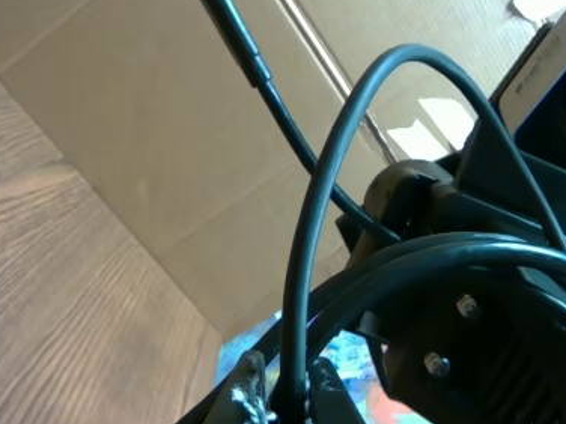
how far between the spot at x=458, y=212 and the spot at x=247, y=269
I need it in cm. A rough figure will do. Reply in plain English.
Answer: 74 centimetres
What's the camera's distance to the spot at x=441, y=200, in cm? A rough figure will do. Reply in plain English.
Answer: About 15 centimetres from the camera.
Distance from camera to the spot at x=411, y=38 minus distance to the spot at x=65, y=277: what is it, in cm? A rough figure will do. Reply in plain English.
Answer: I'd say 11 centimetres.
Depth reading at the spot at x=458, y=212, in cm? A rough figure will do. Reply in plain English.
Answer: 15 centimetres or so.
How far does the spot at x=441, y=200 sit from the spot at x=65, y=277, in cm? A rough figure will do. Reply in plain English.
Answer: Best guess: 59 centimetres.
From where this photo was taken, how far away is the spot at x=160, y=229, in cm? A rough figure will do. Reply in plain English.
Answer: Maybe 84 centimetres.
